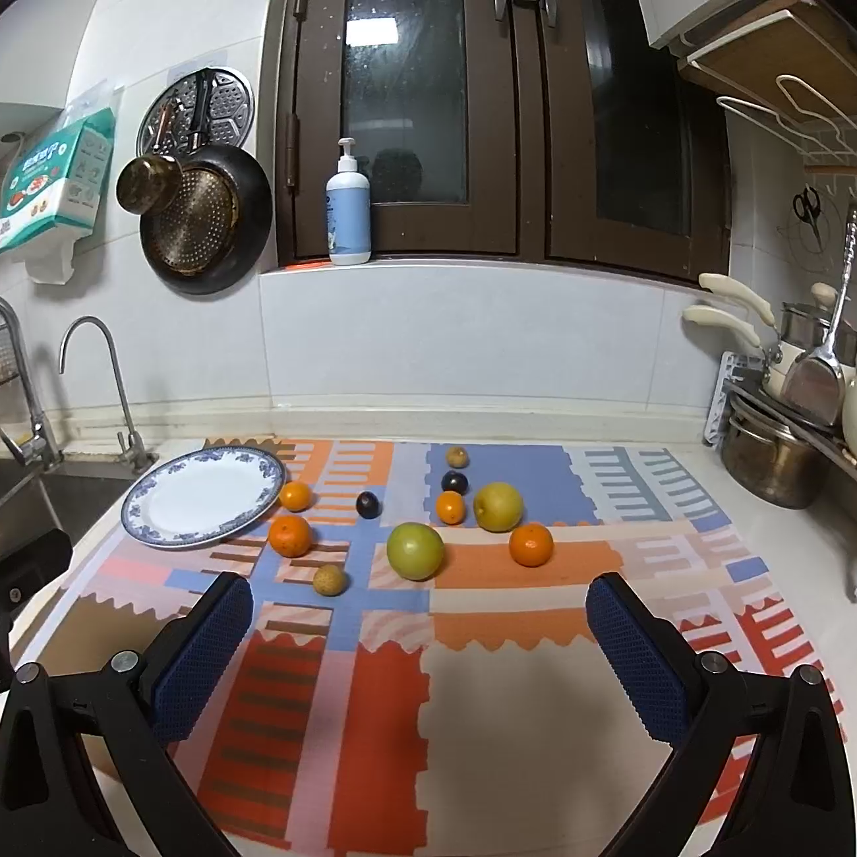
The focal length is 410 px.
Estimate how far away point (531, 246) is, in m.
0.532
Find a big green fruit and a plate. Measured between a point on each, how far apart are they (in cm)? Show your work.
Big green fruit: at (414, 546), depth ≈ 32.5 cm
Plate: at (199, 498), depth ≈ 44.3 cm
Offset across the image ≈ 26.5 cm
Depth offset = 44.3 − 32.5 = 11.8 cm
Straight-line distance = √(offset across the image² + depth offset²) = √(26.5² + 11.8²) = 29.0 cm
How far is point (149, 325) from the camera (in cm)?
52.8
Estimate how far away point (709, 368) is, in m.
0.533
